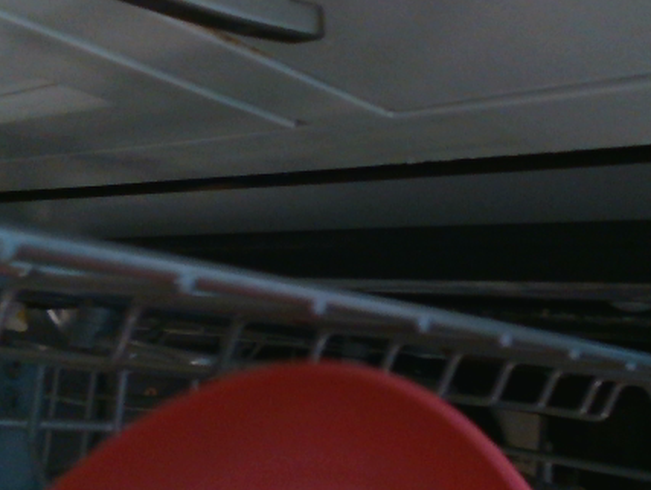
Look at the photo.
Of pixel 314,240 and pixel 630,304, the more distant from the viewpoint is pixel 314,240.
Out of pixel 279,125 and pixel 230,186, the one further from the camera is pixel 230,186.
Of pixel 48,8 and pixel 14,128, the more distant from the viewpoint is pixel 14,128.
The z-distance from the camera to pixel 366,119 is 34cm.
